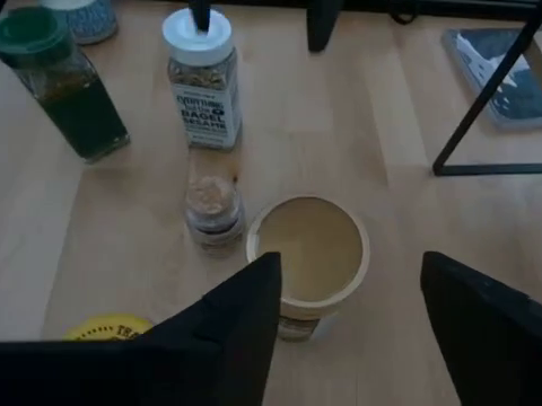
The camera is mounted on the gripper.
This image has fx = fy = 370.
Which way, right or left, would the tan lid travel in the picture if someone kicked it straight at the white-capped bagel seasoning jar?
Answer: left
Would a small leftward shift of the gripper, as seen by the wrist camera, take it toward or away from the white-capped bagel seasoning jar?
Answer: toward
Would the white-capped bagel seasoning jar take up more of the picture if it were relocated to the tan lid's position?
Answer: yes
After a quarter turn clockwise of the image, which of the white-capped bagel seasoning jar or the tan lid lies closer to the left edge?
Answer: the tan lid
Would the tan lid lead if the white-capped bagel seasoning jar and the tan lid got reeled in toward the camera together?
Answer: yes
